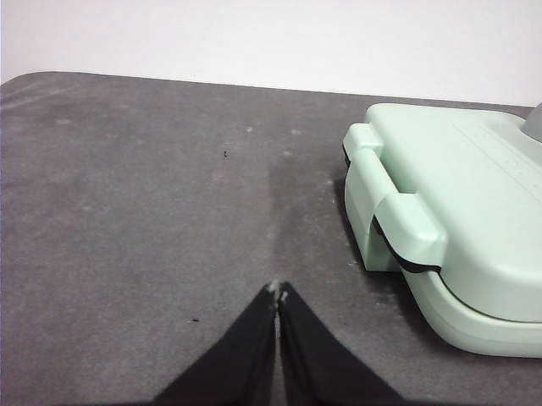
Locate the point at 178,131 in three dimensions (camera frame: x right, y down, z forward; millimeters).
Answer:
(-129, -94, 500)

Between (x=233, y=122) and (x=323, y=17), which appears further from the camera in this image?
(x=323, y=17)

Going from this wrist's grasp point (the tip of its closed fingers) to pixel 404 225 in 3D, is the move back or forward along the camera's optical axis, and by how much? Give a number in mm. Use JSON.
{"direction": "forward", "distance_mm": 108}

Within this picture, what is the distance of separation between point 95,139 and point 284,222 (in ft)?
0.87

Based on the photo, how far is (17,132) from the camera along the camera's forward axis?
1.502 feet

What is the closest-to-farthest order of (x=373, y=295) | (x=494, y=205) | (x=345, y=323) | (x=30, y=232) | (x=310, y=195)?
1. (x=494, y=205)
2. (x=345, y=323)
3. (x=373, y=295)
4. (x=30, y=232)
5. (x=310, y=195)

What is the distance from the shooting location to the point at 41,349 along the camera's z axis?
227 mm

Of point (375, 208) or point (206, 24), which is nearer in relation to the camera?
point (375, 208)

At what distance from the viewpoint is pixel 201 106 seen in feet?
1.92

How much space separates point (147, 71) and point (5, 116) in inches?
9.54

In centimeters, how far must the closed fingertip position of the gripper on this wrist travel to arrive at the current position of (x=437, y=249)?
13.5

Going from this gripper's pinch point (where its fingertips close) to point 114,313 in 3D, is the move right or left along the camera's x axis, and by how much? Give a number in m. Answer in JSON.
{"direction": "left", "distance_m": 0.108}

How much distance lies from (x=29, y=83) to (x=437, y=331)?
672mm

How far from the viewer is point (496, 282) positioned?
19.5 cm

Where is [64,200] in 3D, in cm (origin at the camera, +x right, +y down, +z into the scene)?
(-19.3, -0.2, 35.1)

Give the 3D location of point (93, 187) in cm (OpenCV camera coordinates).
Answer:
(-17.8, -1.6, 37.3)

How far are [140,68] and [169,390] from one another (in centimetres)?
68.4

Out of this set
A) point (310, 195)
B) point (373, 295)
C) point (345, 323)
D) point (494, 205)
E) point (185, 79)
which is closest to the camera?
point (494, 205)

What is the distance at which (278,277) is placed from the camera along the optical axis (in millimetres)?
294

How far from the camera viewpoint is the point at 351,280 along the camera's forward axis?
0.975 feet

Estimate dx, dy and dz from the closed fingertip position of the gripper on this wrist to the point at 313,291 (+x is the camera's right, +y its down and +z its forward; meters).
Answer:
(0.026, 0.036, 0.162)

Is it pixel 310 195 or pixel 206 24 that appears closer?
pixel 310 195

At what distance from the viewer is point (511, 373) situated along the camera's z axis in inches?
9.44

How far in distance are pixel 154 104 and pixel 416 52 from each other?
453 mm

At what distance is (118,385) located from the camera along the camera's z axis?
0.704ft

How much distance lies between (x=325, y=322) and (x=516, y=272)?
0.12m

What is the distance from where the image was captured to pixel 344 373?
2.87 inches
